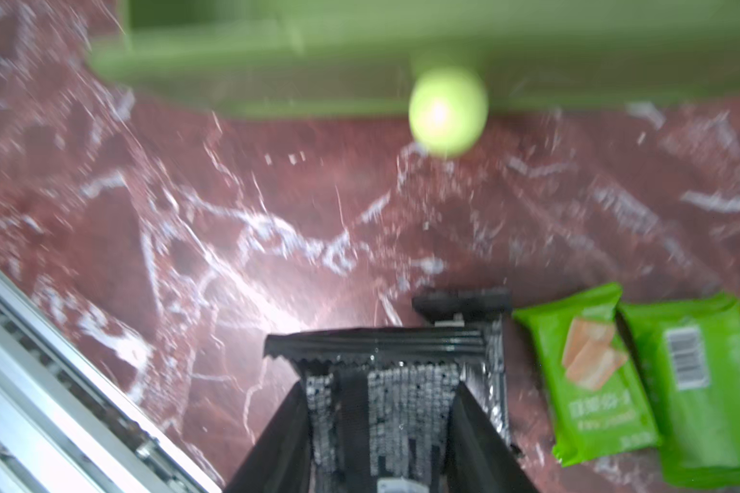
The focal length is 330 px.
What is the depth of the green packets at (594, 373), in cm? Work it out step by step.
Physical span ≈ 4.2 cm
Opposite edges: (546, 386), (632, 364)
Span in pixels = sqrt((632 - 546)^2 + (386 - 364)^2) = 89 px
Distance from the camera = focal length * physical span / span in pixels = 330 * 4.2 / 89 = 15.6 cm
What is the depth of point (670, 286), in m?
0.173
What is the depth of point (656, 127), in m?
0.179
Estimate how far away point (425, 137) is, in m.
0.095
